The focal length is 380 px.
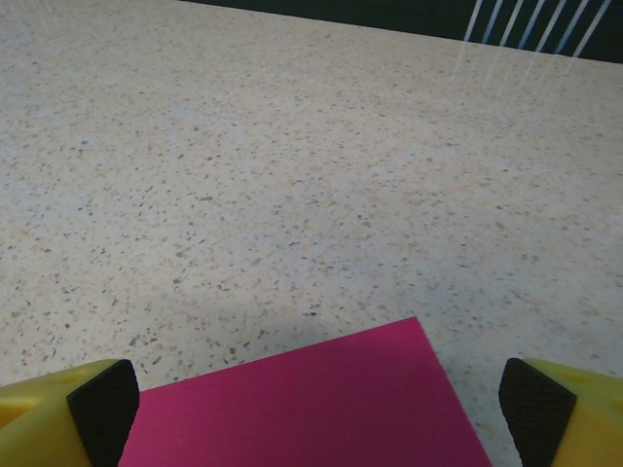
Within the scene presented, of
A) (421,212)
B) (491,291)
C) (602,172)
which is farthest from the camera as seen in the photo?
(602,172)

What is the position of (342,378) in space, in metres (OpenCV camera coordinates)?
(0.013, 0.065, 0.175)

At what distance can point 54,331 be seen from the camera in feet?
0.60

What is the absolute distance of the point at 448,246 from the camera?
227 millimetres

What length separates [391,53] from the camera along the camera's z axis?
1.228ft

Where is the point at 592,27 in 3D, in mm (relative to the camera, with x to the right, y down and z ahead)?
(271, -204, 367)

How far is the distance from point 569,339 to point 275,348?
0.15 m

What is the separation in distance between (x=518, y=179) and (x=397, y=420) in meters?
0.19

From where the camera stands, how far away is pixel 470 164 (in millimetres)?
275

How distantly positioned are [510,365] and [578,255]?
0.18m

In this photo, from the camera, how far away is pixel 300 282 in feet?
0.68

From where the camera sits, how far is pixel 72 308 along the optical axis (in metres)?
0.19

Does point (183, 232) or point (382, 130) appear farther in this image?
point (382, 130)

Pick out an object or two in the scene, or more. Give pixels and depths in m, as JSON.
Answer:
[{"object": "sheet", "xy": [320, 404], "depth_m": 0.168}]

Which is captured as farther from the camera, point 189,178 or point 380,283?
point 189,178

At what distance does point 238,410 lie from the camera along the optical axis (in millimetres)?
165

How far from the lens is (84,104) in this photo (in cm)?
29.8

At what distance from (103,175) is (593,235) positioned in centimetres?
31.8
